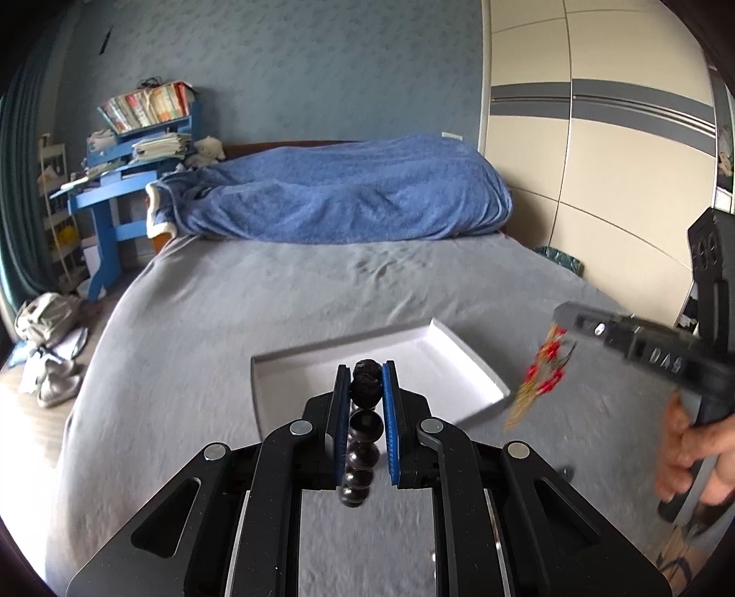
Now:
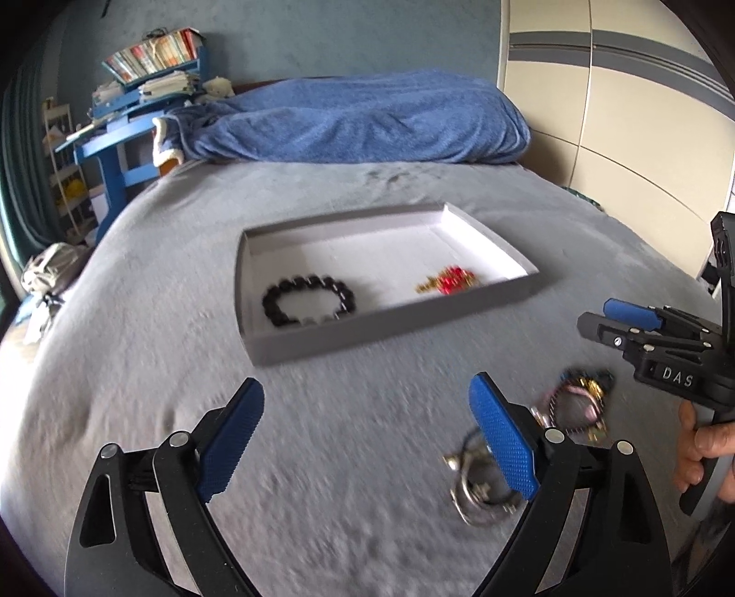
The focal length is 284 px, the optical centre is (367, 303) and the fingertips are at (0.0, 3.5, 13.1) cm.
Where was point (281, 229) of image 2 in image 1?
[285, 355]
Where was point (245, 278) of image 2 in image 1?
[260, 406]
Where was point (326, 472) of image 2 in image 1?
[347, 567]
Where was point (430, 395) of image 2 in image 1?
[417, 508]
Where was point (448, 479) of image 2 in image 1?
[431, 566]
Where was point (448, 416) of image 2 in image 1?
[430, 523]
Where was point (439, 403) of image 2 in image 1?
[424, 514]
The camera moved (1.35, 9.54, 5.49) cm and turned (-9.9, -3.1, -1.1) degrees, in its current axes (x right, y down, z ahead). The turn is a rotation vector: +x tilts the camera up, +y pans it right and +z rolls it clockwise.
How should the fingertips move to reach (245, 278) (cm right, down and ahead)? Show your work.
Match in image 1: (260, 406)
Lens distortion: too large to triangulate
Depth by eye: about 27.4 cm
Right of the camera: about -12.6 cm
Down from the camera: about -2.6 cm
From the fingertips = (right, down, depth) - fingertips = (-12.6, -2.6, 27.4) - (0.0, 3.5, 13.1) = (-12.6, -6.1, 14.3) cm
Is that point where the fingertips would close? no
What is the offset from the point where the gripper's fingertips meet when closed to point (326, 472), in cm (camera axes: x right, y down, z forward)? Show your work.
Match in image 1: (347, 567)
Lens distortion: too large to triangulate
Depth by eye: about 14.8 cm
Right of the camera: about -2.5 cm
Down from the camera: about 10.2 cm
From the fingertips = (right, down, depth) - fingertips = (-2.5, 10.2, 14.8) - (0.0, 3.5, 13.1) = (-2.5, 6.7, 1.7) cm
Is that point where the fingertips would close? no
